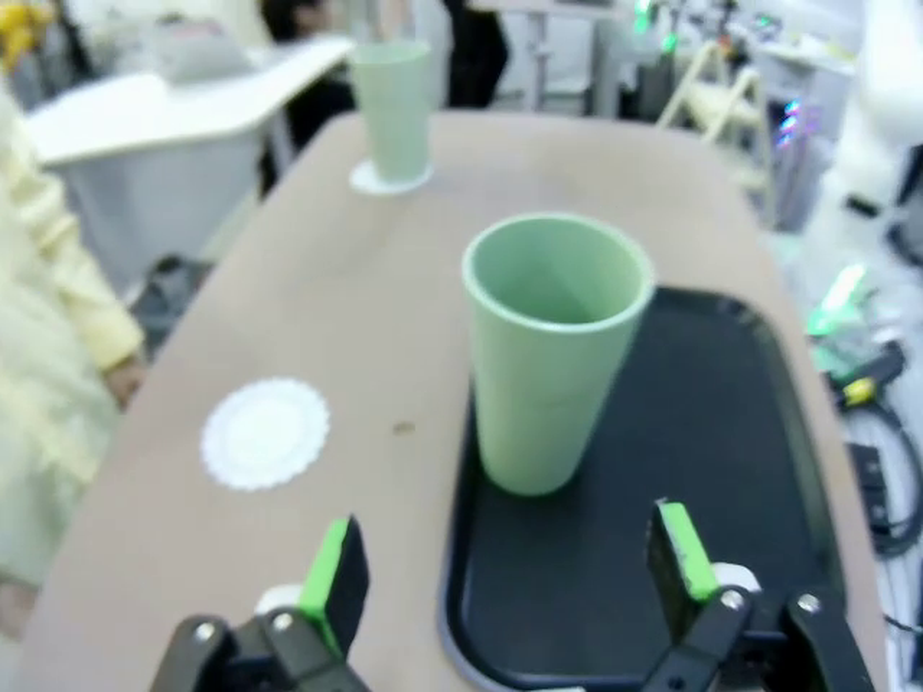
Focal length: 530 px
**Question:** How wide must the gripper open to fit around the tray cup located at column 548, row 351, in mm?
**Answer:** 76 mm

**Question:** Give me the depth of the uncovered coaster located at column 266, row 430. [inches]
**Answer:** 14.6 in

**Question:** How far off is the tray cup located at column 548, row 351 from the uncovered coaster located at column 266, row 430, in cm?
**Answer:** 24.3 cm

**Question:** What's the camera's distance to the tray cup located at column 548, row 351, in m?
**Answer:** 0.218 m

